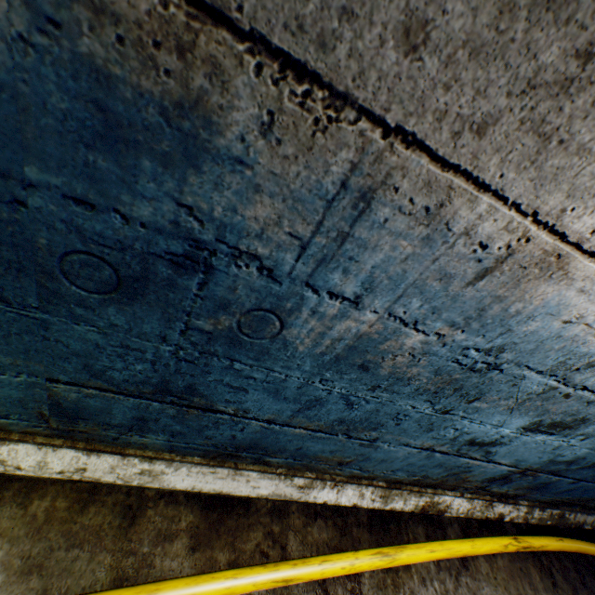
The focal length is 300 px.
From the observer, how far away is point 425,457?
143 centimetres

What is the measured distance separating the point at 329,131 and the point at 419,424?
3.69 ft

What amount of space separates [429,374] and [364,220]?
23.7 inches

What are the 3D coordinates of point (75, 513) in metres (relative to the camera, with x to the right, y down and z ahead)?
(-0.86, 0.84, 1.15)

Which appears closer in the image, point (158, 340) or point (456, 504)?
point (158, 340)

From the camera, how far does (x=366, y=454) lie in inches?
53.9

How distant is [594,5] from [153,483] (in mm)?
1784

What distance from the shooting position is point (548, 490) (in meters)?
1.91

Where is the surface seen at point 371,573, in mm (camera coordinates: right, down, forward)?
(370, 1379, 1488)

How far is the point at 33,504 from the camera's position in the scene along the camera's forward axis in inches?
44.0

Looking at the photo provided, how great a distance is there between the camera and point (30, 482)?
1.15 meters

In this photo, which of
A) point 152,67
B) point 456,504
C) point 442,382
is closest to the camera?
point 152,67

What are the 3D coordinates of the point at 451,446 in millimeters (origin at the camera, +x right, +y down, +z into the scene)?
(693, 673, 1341)

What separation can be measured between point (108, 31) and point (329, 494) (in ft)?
6.14

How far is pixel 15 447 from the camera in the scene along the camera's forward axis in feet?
3.65

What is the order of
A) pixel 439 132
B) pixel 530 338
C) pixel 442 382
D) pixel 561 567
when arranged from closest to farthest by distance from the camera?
pixel 439 132 < pixel 530 338 < pixel 442 382 < pixel 561 567

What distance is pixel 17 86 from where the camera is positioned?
1.31 feet

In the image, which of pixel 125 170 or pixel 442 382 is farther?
pixel 442 382

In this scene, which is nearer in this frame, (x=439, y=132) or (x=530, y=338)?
(x=439, y=132)

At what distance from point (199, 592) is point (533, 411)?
1431mm

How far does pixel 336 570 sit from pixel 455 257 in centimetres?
155

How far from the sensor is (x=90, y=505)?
46.7 inches

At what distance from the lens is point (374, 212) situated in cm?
54
